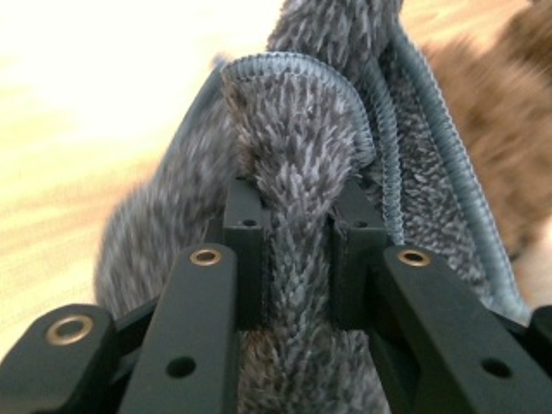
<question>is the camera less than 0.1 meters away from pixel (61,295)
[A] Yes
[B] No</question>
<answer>[B] No</answer>
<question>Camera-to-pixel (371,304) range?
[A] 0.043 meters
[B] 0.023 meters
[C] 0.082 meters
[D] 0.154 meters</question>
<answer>[C] 0.082 meters</answer>
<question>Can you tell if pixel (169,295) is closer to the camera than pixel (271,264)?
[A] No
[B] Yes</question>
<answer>[B] Yes</answer>
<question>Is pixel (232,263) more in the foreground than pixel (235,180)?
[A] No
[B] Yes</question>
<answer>[B] Yes</answer>
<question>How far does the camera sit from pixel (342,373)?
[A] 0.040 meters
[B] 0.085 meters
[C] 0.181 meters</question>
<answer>[B] 0.085 meters</answer>
